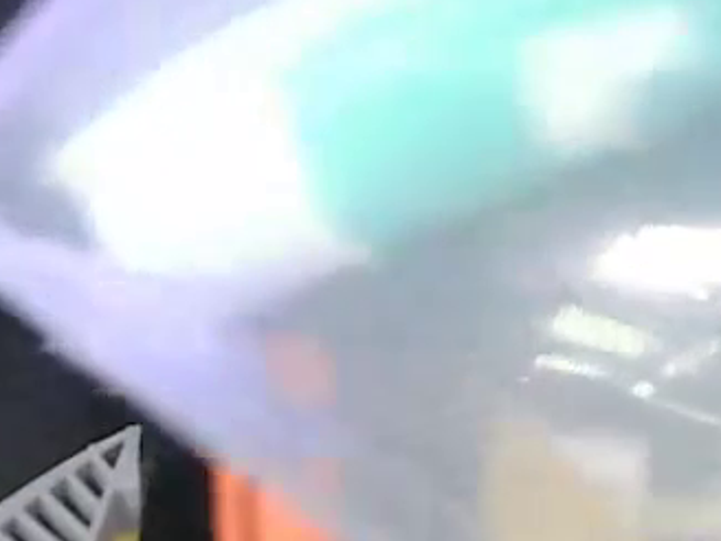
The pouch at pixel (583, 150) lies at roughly 15.1cm from the camera.
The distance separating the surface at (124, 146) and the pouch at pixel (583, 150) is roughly 6.6cm.
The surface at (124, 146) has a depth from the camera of 13.4cm.
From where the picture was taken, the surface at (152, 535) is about 12.9cm away.
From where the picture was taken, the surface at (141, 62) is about 13.4cm away.
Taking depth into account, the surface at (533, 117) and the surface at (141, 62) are 5.6cm apart.
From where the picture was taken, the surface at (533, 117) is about 14.9cm away.
